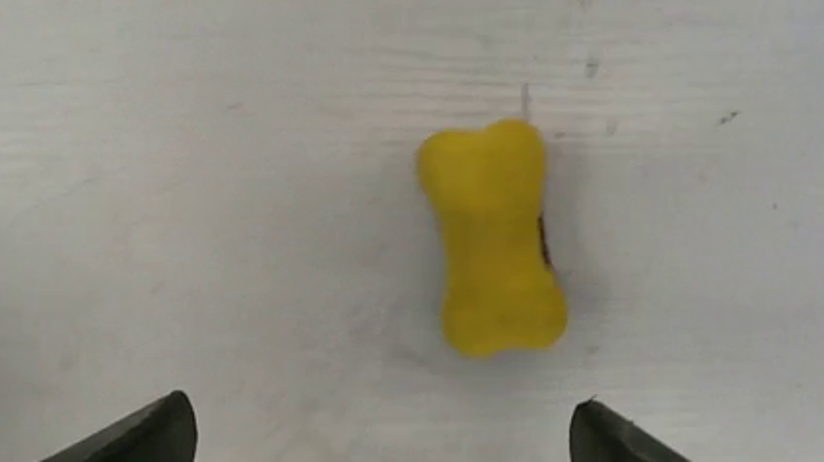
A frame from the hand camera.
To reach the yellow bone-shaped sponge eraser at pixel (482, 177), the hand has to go right.
